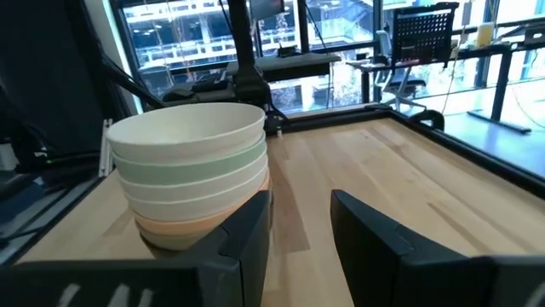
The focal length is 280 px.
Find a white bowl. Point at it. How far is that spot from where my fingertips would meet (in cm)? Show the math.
Where the fingertips would meet: at (304, 201), depth: about 10.9 cm
White bowl: at (171, 131), depth: about 32.3 cm
Ahead = object depth - fingertip depth = 32.3 - 10.9 = 21.4 cm
Right of the fingertips: about -13.4 cm
Down from the fingertips: about -4.4 cm
Total distance = sqrt(ahead^2 + right^2 + down^2) = sqrt(21.4^2 + (-13.4)^2 + (-4.4)^2) = 25.6 cm
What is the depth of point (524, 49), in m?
2.549
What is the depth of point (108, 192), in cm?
55.7
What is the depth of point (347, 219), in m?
0.086
